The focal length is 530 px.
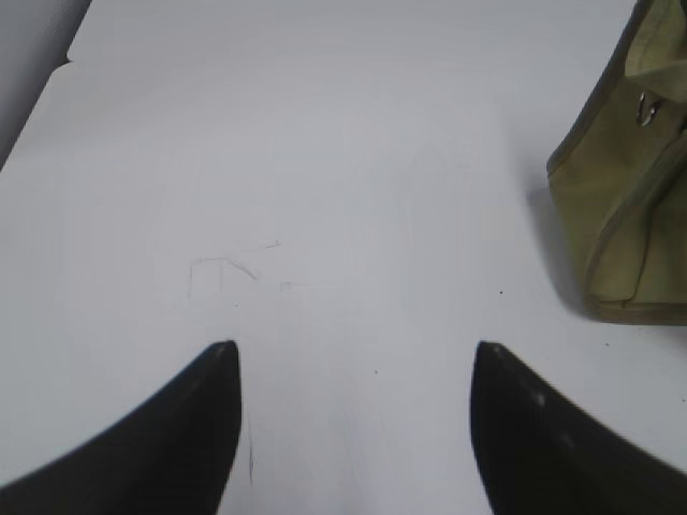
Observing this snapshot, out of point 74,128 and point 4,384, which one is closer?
point 4,384

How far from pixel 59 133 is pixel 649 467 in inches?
17.08

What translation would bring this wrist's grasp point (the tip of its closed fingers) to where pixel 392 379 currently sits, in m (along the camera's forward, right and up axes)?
(0.159, 0.023, -0.038)

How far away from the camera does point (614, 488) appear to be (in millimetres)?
66

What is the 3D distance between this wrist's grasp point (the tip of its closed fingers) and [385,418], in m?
0.16

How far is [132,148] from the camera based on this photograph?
1.290 feet

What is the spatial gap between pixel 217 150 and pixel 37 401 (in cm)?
20.3

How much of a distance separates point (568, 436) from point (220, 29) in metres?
0.51

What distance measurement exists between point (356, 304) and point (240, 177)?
0.13m

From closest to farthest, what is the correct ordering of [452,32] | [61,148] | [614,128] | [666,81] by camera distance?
1. [666,81]
2. [614,128]
3. [61,148]
4. [452,32]

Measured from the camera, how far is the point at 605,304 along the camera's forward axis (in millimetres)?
295

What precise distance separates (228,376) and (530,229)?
0.28 meters

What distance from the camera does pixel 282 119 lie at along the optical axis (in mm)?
418

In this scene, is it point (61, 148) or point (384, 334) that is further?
point (61, 148)

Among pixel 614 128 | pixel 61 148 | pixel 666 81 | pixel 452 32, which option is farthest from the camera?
pixel 452 32

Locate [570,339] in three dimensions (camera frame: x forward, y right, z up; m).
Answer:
(0.294, 0.126, -0.055)

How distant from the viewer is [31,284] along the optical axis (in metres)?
0.31

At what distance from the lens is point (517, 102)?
1.420 ft

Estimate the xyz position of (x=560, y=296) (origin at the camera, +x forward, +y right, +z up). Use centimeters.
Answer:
(31.2, 12.8, -3.3)

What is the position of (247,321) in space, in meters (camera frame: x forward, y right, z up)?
(0.300, -0.054, -0.046)

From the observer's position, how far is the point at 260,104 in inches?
16.94

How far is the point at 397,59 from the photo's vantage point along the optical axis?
18.69 inches

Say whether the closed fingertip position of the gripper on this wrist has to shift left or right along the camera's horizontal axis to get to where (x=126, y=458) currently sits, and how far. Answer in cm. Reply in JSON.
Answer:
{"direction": "left", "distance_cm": 3.3}

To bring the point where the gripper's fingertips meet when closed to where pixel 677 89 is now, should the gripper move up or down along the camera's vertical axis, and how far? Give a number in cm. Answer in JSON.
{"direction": "up", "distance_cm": 9.8}

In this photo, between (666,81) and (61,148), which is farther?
(61,148)

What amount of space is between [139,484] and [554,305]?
0.927 ft

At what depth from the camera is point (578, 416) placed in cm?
8.6
